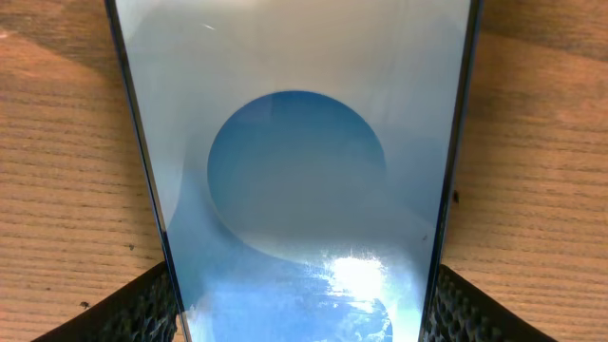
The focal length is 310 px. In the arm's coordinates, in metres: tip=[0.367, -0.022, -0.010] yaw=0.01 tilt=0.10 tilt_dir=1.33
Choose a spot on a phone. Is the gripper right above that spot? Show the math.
Phone: pixel (298, 94)
Where the gripper would land: (303, 280)
Error right in the image ≈ -0.001 m
Error up in the image ≈ 0.056 m
Image right, in the arm's axes = (cos(yaw), sin(yaw)) = (cos(0.01), sin(0.01)) = (1.000, 0.010)
Image up, in the arm's axes = (-sin(yaw), cos(yaw)) = (-0.010, 1.000)
Move = error right * image right + error up * image up = -0.001 * (1.000, 0.010) + 0.056 * (-0.010, 1.000) = (-0.002, 0.056) m
Target = tip + move = (0.367, -0.022) + (-0.002, 0.056) = (0.365, 0.034) m
Distance to move = sqrt((-0.002)^2 + 0.056^2) = 0.056 m
Lined up (within 0.02 m)? 0.056 >= 0.02, so no
